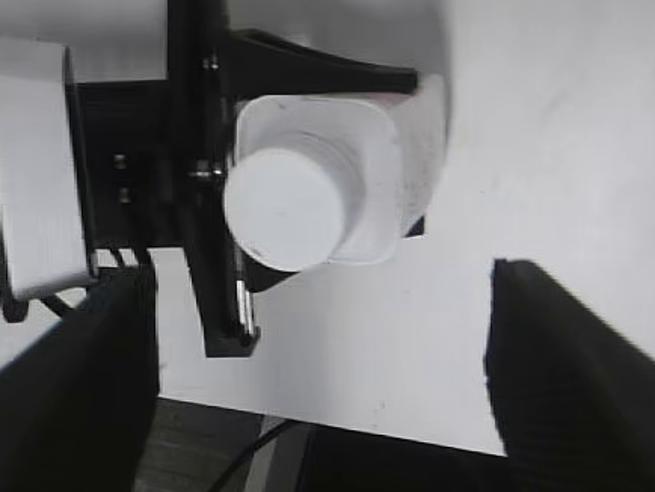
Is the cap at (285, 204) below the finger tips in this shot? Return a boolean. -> False.
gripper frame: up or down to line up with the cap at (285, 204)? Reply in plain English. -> In the gripper's own frame, pointing straight at the cap at (285, 204) requires the gripper to move down.
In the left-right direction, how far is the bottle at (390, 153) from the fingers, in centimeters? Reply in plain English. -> The TCP must translate sideways to align with the bottle at (390, 153), by 2.3 cm right.
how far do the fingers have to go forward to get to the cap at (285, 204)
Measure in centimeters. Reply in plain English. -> Counting only the direction the gripper points, the cap at (285, 204) is ahead of the jaw tips by 8.8 cm.
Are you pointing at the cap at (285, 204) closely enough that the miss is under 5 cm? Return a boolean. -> true
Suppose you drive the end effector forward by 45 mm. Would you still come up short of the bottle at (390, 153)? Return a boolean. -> true
